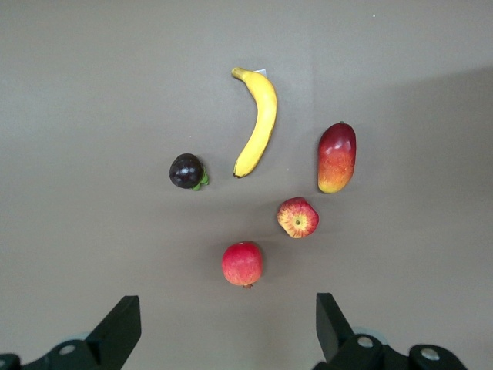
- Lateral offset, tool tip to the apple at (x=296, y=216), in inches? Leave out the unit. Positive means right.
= +4
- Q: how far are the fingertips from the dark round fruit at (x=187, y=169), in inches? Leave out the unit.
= 15
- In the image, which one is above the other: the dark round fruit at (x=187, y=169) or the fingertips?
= The dark round fruit at (x=187, y=169).
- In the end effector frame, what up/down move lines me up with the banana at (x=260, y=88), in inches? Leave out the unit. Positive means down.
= -8
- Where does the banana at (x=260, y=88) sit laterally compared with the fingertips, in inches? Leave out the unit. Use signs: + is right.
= +1
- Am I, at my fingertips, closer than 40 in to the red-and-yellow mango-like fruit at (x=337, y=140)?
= Yes.
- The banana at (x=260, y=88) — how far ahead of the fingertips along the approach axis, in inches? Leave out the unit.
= 14
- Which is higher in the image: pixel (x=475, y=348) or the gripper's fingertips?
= The gripper's fingertips.
